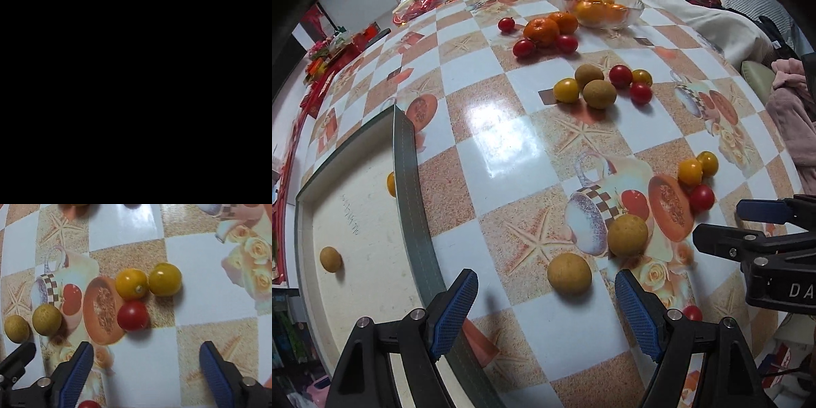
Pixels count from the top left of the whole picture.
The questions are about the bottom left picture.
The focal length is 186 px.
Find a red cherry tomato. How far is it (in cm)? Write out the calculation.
Position in the image: (132, 315)
Endpoints: (116, 317), (148, 313)
Size in pixels = sqrt((148 - 116)**2 + (317 - 313)**2) = 32 px
Real size ~ 2.1 cm
Distance = focal length * real size / size in pixels = 186 * 2.1 / 32 = 12.2 cm
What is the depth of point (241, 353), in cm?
11.9
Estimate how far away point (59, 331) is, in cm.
14.8
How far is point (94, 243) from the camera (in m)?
0.14
